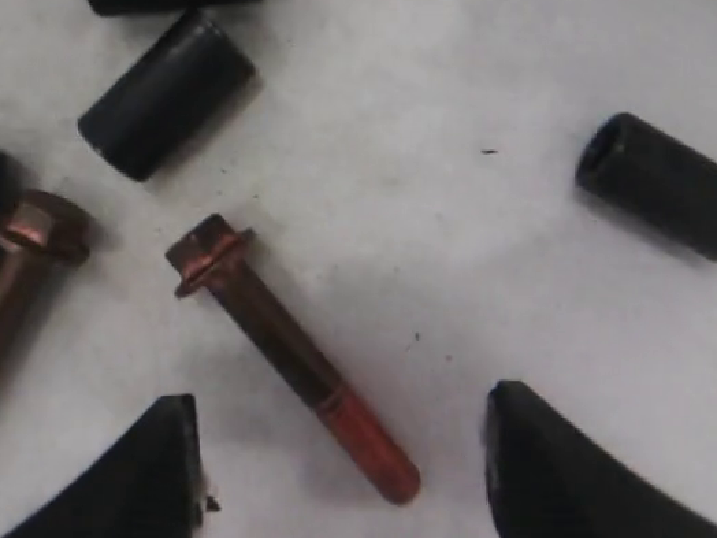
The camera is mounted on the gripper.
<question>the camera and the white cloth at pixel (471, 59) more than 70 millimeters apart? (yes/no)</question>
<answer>yes</answer>
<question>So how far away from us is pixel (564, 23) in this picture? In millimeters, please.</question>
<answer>Pixel (564, 23) appears at a camera distance of 147 millimeters.</answer>
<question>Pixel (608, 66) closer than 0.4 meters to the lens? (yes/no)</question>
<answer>yes</answer>
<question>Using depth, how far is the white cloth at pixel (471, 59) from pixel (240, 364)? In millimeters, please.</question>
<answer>The Euclidean distance from the white cloth at pixel (471, 59) to pixel (240, 364) measures 86 millimeters.</answer>
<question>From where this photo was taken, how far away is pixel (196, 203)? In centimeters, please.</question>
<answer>Pixel (196, 203) sits 14.9 centimeters from the camera.</answer>
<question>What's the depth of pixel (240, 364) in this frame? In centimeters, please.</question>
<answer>Relative to the camera, pixel (240, 364) sits at a depth of 15.3 centimeters.</answer>
